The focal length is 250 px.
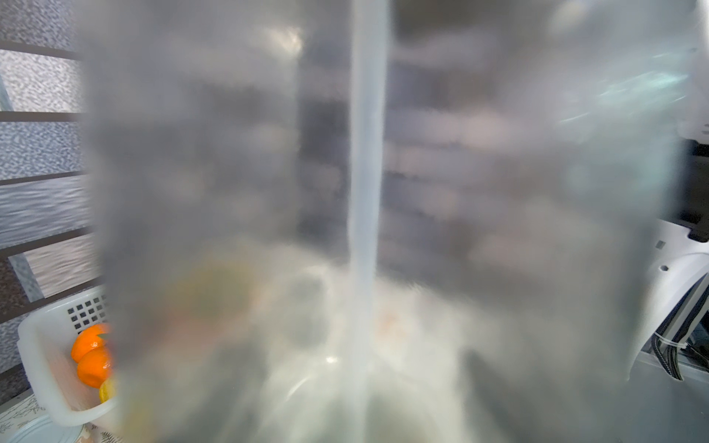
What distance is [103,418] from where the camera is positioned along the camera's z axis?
30.1cm

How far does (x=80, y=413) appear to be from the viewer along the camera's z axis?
28.3 centimetres

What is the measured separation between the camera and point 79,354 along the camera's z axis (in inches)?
15.52

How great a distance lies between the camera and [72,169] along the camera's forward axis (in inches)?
16.41

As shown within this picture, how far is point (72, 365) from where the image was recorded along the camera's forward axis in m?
0.391

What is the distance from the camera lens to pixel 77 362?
394 mm

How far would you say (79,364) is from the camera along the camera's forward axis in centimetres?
38.0

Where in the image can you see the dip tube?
[364,192]
